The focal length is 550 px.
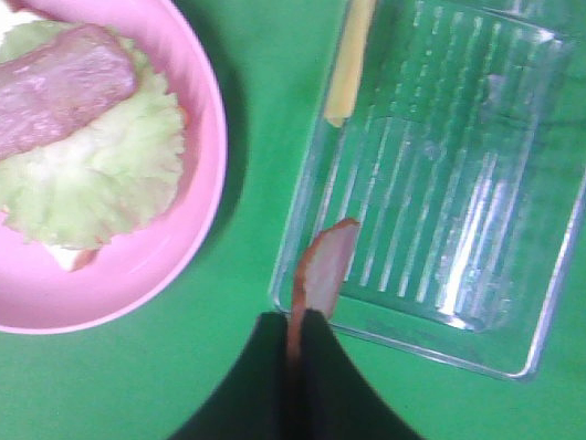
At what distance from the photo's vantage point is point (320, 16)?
0.30 meters

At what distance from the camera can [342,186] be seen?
1.014 feet

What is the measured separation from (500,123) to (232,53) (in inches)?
5.95

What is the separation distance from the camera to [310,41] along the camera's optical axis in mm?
299

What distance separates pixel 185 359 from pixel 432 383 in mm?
144

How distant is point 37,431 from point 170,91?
21.5 cm

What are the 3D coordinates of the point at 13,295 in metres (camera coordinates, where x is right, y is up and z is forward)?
(-0.151, -0.041, 0.302)

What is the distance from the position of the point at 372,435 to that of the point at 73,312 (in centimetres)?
25.8

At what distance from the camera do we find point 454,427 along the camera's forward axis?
32.6 centimetres

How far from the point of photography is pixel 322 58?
30.0 cm

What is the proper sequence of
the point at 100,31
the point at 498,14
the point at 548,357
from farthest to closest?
the point at 548,357 > the point at 498,14 > the point at 100,31

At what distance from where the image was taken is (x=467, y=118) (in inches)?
11.97

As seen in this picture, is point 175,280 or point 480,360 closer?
point 480,360

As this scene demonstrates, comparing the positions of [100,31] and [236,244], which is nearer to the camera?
[100,31]

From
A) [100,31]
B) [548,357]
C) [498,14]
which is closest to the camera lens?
[100,31]

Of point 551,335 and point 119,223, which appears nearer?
point 119,223

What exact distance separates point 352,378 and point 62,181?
0.774 ft

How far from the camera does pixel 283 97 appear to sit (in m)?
0.30

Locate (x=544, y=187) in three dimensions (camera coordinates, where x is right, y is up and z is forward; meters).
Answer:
(0.139, 0.018, 0.308)

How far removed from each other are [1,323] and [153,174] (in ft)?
0.36

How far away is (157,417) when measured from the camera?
0.33 meters

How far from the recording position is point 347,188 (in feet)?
1.01

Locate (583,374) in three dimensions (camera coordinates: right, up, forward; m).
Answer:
(0.165, -0.088, 0.321)
